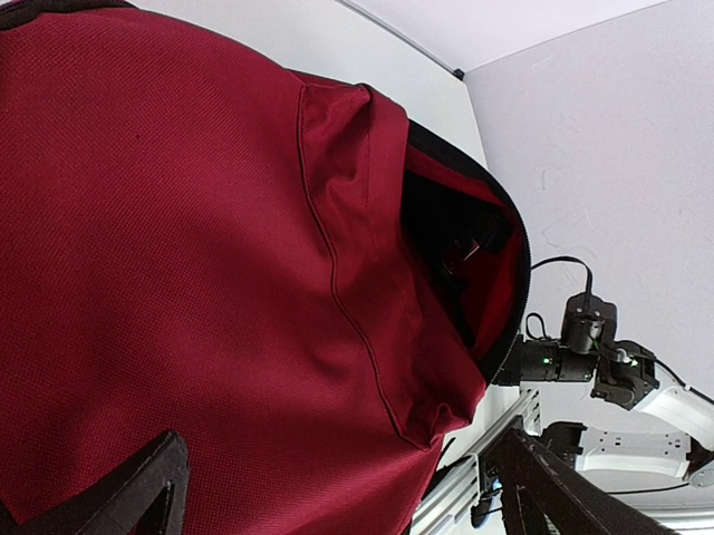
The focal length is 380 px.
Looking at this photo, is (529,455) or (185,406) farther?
(185,406)

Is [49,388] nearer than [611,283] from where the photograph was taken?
Yes

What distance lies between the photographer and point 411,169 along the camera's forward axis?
24.7 cm

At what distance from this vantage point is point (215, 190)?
0.14m

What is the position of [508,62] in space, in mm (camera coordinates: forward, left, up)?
(731, -365, 449)

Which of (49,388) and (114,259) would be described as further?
(114,259)

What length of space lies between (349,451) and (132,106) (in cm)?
16.8

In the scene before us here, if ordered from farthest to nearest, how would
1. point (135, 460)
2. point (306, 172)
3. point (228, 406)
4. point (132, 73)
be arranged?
1. point (306, 172)
2. point (228, 406)
3. point (132, 73)
4. point (135, 460)

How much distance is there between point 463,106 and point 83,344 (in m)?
0.79

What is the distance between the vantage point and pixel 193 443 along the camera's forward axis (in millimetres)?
114

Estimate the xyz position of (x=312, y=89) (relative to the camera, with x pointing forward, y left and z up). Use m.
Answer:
(0.193, 0.019, 0.093)

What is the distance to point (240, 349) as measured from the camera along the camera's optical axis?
0.461ft

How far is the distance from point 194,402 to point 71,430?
0.04m

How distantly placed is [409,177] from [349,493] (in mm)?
198

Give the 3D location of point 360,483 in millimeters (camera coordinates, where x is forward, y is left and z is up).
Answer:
(160, -6, -106)

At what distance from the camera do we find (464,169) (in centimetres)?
20.3

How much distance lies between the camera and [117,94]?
0.10m

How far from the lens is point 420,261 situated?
0.831 ft

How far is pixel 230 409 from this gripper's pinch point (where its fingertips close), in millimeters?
57

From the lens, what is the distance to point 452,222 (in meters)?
0.26

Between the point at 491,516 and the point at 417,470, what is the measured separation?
1.792 feet

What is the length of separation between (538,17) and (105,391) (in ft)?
2.77

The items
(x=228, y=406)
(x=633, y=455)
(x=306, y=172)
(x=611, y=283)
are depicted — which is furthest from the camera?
(x=611, y=283)

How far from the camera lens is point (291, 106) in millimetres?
183

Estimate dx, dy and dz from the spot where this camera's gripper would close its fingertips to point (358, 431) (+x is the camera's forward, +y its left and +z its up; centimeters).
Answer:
(7.8, -0.5, -3.1)

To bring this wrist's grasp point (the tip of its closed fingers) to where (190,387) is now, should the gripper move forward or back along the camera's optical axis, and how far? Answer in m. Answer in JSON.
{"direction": "forward", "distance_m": 0.027}

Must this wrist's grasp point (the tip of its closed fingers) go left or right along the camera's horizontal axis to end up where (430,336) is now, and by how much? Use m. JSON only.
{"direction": "right", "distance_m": 0.050}
